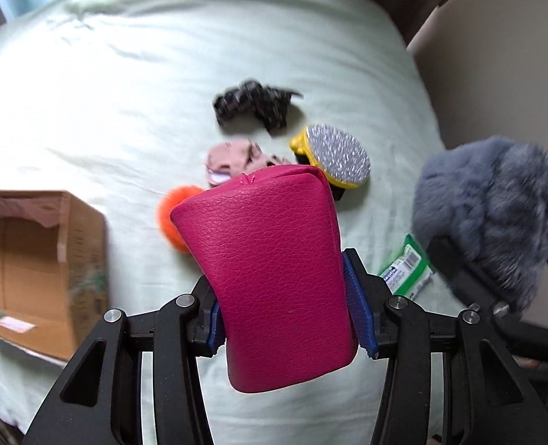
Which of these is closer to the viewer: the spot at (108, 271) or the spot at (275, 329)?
The spot at (275, 329).
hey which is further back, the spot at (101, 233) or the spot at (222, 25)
The spot at (222, 25).
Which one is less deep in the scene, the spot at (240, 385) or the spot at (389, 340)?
The spot at (389, 340).
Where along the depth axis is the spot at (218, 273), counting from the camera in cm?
9.0 cm.
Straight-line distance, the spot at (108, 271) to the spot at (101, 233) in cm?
5.0 cm.
